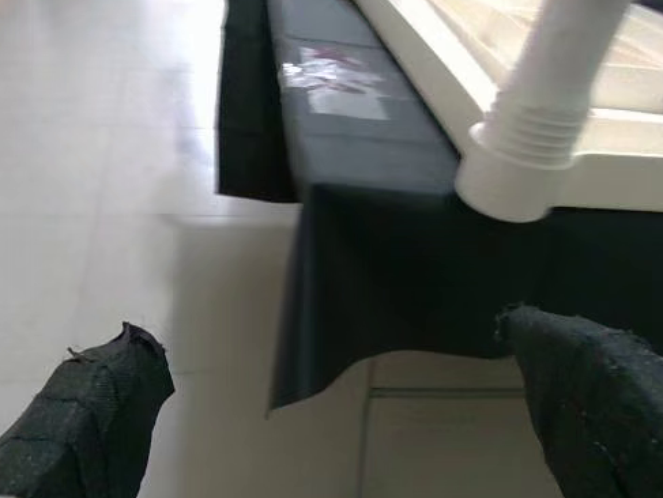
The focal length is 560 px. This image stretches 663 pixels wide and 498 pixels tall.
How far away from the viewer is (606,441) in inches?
2.83

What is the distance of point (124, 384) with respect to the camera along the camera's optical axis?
7.8 cm

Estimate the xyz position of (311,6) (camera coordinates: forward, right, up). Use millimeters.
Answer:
(619, -23, 266)

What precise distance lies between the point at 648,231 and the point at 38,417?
352 mm

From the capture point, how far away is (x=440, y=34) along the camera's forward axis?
1.499ft

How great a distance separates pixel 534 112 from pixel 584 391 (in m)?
0.234

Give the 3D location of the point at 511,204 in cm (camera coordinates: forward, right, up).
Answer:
(30.6, 9.7, 2.4)

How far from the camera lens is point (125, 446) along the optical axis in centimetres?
7.9

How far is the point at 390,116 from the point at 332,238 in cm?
14.0

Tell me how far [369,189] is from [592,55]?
12.3 centimetres

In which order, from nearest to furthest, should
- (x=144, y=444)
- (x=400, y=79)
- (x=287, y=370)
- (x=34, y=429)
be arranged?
(x=34, y=429), (x=144, y=444), (x=287, y=370), (x=400, y=79)

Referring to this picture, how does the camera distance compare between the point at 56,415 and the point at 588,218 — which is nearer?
the point at 56,415

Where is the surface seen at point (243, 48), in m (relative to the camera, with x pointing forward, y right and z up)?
(1.034, -0.164, 0.370)

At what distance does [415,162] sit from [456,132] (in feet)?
0.145

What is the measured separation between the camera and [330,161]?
32.8 centimetres

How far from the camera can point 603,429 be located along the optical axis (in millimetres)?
73

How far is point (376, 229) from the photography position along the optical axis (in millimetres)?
307

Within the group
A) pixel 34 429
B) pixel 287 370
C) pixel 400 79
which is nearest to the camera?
pixel 34 429

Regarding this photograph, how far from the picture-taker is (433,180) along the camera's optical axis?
0.326 metres

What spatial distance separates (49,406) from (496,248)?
11.32 inches

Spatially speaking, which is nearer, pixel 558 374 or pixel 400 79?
pixel 558 374

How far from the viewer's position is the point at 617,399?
7.1cm

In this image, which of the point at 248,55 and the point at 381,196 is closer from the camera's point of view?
the point at 381,196
